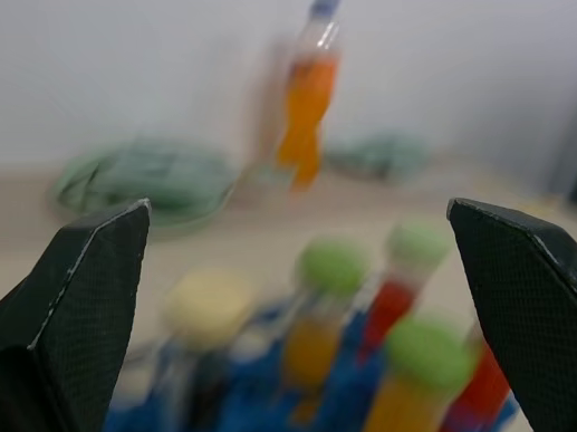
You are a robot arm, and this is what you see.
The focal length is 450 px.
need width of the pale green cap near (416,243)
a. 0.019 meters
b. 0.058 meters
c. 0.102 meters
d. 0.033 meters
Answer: d.
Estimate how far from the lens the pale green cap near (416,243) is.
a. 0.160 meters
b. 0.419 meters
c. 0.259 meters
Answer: c.
